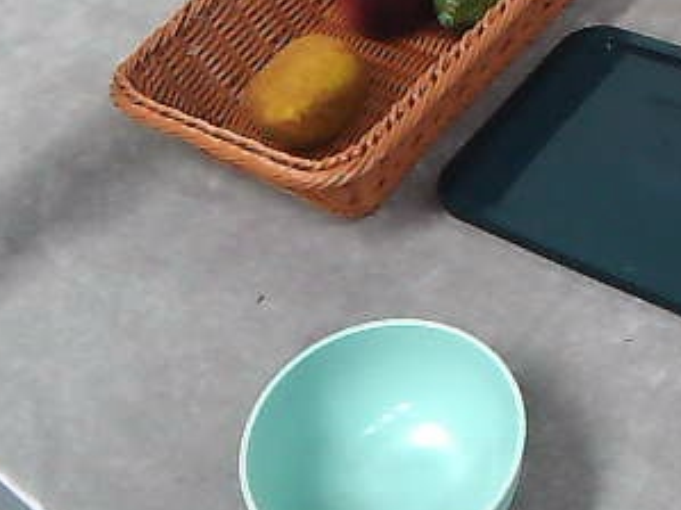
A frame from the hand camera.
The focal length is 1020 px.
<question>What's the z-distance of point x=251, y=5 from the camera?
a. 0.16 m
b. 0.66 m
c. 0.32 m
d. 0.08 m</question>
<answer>b</answer>
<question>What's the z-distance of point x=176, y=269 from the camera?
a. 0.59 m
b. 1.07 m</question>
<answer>a</answer>
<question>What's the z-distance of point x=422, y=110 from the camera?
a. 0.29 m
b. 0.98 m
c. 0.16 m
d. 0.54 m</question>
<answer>d</answer>
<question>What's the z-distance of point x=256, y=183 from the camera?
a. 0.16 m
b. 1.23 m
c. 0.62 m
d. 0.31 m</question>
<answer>c</answer>
